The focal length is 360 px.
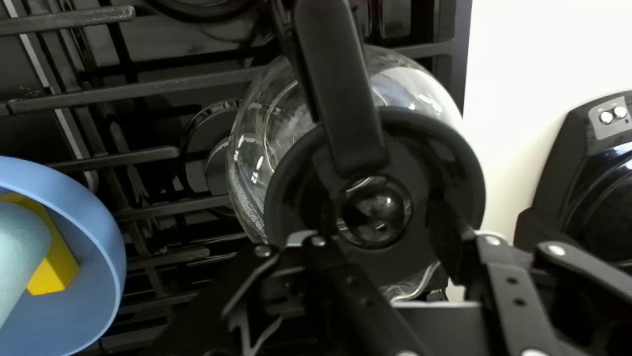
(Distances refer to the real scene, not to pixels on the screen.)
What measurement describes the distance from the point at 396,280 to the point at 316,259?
0.290 feet

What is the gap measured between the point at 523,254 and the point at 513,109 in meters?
0.29

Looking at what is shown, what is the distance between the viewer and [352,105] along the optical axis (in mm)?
141

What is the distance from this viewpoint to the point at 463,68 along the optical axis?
30.8cm

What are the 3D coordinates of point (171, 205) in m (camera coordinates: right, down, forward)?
(-0.130, 0.023, 0.319)

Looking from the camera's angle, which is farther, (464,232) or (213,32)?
(213,32)

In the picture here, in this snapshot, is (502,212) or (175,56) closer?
(175,56)

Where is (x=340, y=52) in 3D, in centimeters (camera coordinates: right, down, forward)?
(0.8, -4.8, 13.6)

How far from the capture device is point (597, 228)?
0.36 metres

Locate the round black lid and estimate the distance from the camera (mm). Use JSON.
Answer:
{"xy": [412, 168], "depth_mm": 167}

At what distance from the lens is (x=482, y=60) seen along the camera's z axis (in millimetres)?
336

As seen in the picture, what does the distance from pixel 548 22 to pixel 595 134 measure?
0.366 feet

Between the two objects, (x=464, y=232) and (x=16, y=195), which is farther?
(x=16, y=195)

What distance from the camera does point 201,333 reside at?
0.08m

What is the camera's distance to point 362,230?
17.6 centimetres

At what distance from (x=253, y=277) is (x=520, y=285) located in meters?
0.07

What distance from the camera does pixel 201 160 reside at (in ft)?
1.11

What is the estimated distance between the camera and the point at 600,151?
339 millimetres
